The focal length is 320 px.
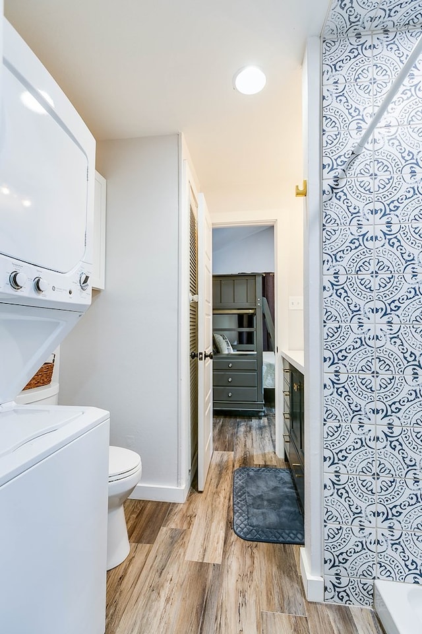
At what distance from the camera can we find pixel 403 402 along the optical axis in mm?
1225

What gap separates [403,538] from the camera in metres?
1.21

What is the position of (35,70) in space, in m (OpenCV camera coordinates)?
(-0.48, -0.67, 0.86)

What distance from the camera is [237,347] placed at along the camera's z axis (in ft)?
13.7

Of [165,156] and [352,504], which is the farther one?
[165,156]

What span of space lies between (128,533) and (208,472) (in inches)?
32.2

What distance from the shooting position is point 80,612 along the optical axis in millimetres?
889

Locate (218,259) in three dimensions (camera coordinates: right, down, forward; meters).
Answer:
(0.14, -1.04, 5.79)

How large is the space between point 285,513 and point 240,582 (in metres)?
0.58

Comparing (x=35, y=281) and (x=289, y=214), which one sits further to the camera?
(x=289, y=214)

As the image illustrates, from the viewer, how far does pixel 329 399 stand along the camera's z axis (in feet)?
4.17

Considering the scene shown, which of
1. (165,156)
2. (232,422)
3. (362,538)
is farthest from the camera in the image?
(232,422)

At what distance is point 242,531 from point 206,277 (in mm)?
1640

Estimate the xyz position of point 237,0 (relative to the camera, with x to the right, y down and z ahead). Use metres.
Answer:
(0.10, -1.21, 1.21)

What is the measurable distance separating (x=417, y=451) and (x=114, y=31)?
210cm

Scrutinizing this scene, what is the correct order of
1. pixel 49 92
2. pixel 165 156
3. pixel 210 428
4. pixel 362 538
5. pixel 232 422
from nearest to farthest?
pixel 49 92
pixel 362 538
pixel 165 156
pixel 210 428
pixel 232 422

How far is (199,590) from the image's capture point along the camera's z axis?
4.30 ft

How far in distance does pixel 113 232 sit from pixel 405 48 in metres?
1.72

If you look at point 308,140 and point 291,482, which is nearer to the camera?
point 308,140

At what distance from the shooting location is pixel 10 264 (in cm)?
78

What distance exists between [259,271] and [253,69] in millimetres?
4186

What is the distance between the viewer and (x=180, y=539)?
1.62m

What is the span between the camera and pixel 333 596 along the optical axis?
1.24 m
